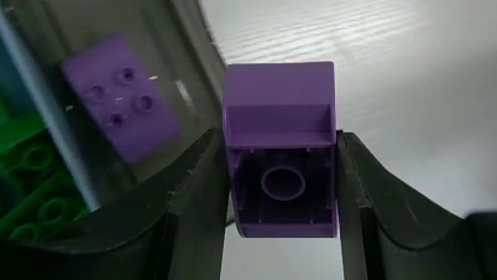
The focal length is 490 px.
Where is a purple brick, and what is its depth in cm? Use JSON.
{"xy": [106, 76], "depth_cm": 23.5}
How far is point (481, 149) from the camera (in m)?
0.349
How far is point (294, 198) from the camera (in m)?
0.151
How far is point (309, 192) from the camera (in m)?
0.151
